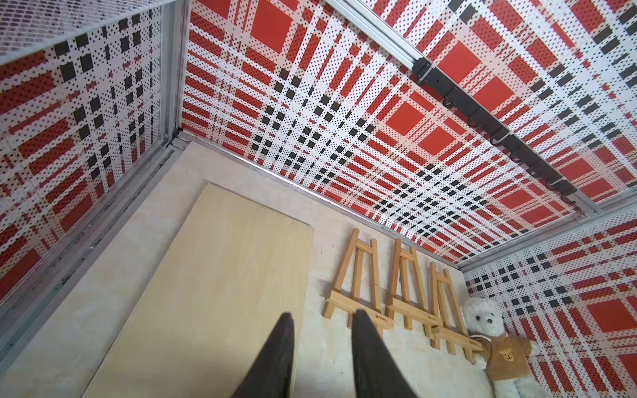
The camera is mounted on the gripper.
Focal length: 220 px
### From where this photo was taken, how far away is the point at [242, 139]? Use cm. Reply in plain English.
Measured from the camera, the point at [242, 139] is 66.3cm away.

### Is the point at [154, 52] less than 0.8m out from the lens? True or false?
True.

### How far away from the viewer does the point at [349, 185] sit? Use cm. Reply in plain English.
Relative to the camera, the point at [349, 185] sits at a depth of 76.7cm.

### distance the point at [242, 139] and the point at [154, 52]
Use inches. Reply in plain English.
In the real scene, the point at [242, 139] and the point at [154, 52] are separated by 10.3in, point to point.

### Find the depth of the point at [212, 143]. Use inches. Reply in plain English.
The point at [212, 143] is at a depth of 26.3in.

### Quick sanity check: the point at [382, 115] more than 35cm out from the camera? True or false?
True.

